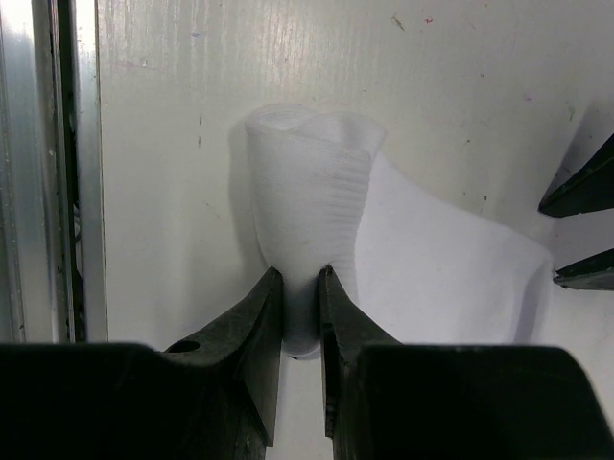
For this image, determine the depth of point <264, 134>.
A) 0.070 m B) 0.137 m
B)
For this image, determine the depth of point <320, 174>.
A) 0.089 m B) 0.138 m C) 0.214 m
B)
For this image, determine the depth of point <495, 331>.
A) 0.437 m B) 0.213 m C) 0.897 m D) 0.104 m
B)
